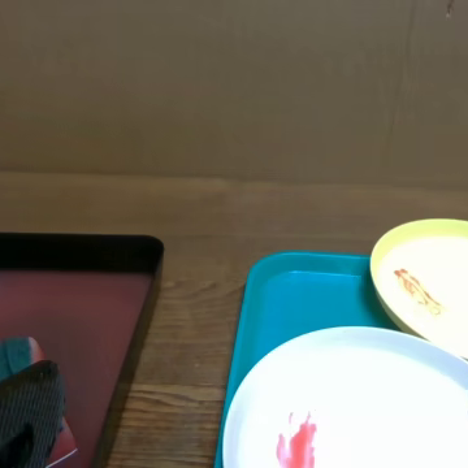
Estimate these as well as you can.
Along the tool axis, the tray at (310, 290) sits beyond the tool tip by 26cm.
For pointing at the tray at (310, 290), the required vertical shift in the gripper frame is down.
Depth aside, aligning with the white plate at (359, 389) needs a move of 6cm right and 15cm down.
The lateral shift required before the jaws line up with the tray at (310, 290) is 4cm right.
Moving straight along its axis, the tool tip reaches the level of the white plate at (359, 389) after 14cm.
